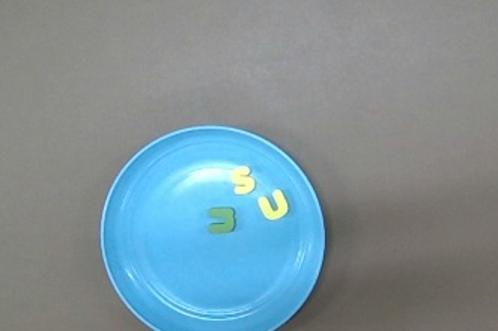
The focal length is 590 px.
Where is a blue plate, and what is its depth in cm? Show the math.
Position in the image: (214, 229)
Edge pixels: (101, 236), (324, 236)
Apparent size = 324 - 101 = 223 px
Actual size ~ 19.8 cm
Depth = focal length * actual size / apparent size = 590 * 19.8 / 223 = 52.4 cm
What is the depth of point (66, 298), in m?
0.55
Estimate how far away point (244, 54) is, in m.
0.52
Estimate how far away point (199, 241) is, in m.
0.53
